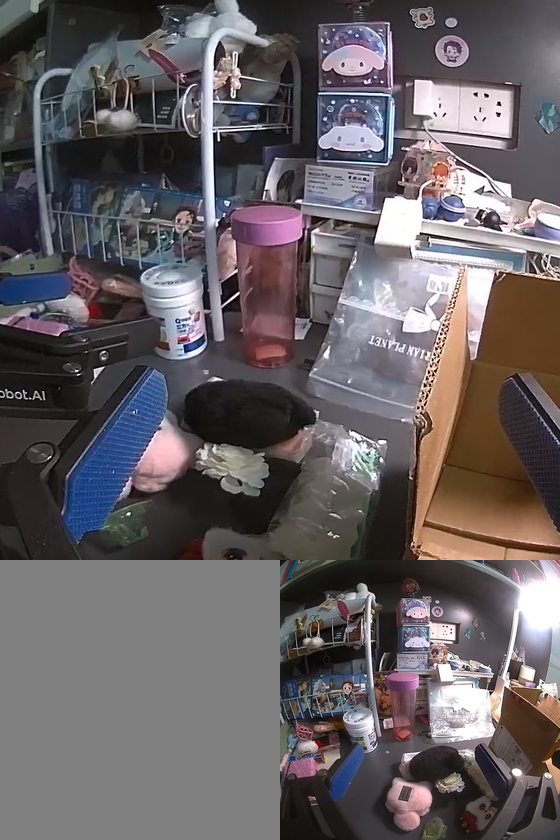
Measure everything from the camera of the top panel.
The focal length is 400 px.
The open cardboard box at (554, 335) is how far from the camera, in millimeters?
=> 202 millimeters
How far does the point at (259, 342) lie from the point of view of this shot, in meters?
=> 0.423 meters
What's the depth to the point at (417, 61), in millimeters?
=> 492 millimeters
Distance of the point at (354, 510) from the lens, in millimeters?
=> 223 millimeters
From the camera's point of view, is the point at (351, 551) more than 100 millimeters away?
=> yes
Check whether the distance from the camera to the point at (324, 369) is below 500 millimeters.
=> yes
